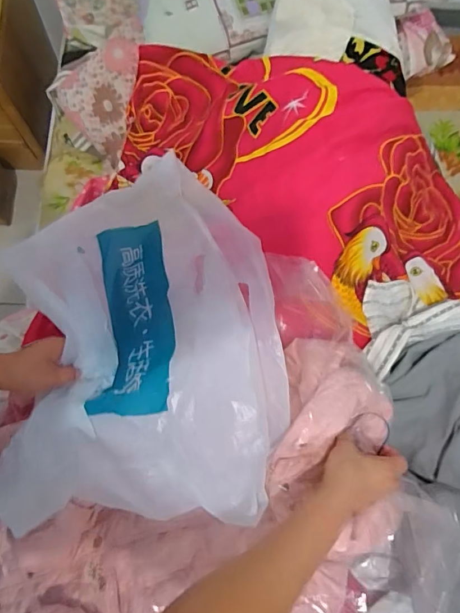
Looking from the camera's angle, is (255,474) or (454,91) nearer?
(255,474)

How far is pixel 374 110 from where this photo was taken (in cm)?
66.1

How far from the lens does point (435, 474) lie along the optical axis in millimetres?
661

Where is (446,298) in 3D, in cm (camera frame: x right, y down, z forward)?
(36.6, -1.3, 76.8)

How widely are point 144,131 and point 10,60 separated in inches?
35.26

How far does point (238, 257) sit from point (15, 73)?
1299 mm

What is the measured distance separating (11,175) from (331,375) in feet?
4.542

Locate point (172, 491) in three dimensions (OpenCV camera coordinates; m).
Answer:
(-0.069, 0.218, 0.506)

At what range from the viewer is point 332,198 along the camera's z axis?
2.087 ft

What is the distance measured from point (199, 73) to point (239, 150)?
0.565ft

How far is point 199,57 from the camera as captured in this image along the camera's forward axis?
77.4 centimetres

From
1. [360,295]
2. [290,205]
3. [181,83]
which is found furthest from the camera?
[181,83]

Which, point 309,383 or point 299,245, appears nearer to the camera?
point 309,383

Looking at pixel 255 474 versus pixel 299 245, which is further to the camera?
pixel 299 245

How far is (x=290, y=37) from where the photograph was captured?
752mm

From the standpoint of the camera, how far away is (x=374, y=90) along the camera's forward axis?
680mm

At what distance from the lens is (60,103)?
95.5 cm

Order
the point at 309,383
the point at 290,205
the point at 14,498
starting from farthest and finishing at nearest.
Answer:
the point at 290,205 → the point at 309,383 → the point at 14,498

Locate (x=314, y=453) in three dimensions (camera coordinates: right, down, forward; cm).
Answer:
(10.2, 18.0, 54.1)

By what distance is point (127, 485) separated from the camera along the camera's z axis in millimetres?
504

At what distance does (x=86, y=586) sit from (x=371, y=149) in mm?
748

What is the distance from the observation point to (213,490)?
20.12 inches

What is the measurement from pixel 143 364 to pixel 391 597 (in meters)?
0.464
